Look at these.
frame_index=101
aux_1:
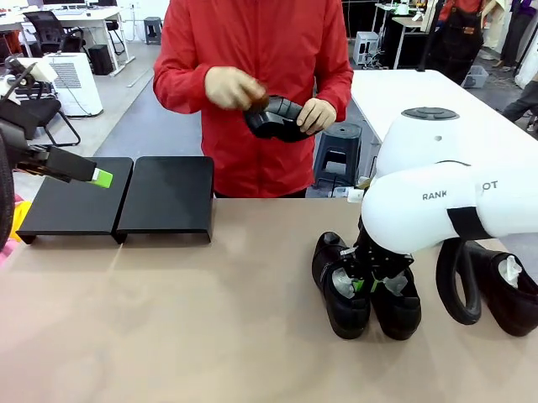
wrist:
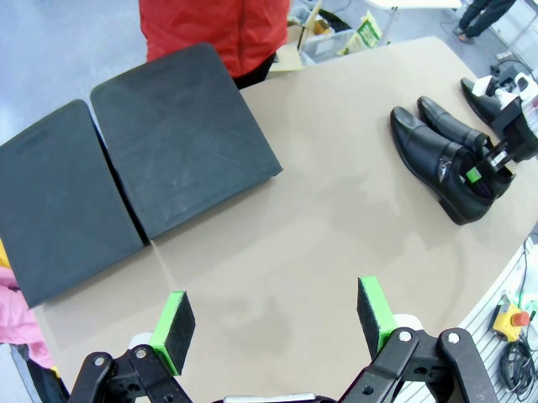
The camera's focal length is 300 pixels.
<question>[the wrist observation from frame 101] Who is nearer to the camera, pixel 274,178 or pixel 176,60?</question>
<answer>pixel 176,60</answer>
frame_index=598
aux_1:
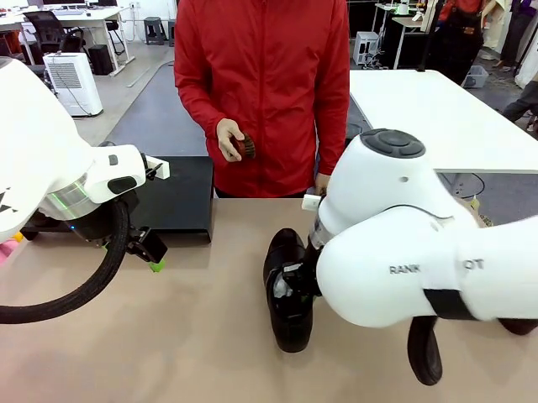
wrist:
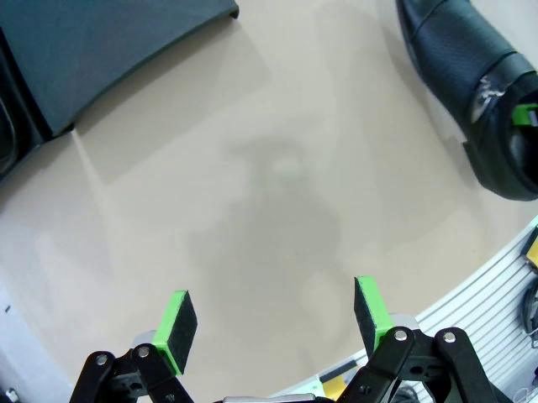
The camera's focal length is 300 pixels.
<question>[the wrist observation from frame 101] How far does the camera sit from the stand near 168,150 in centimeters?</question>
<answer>40.9 cm</answer>
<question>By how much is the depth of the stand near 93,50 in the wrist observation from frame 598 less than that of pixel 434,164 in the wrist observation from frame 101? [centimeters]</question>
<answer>27.5 cm</answer>
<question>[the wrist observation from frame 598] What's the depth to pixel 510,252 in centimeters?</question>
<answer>47.2 cm</answer>
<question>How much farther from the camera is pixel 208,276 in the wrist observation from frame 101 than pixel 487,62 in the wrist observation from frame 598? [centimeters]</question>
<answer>24.1 cm</answer>
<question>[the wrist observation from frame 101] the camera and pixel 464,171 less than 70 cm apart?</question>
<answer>yep</answer>
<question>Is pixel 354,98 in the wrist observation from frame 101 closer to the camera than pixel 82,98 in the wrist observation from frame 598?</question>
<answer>nope</answer>
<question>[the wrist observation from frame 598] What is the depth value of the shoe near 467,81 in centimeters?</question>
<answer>21.8 cm</answer>
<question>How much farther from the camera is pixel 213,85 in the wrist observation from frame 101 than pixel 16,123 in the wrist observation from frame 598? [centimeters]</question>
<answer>22.5 cm</answer>
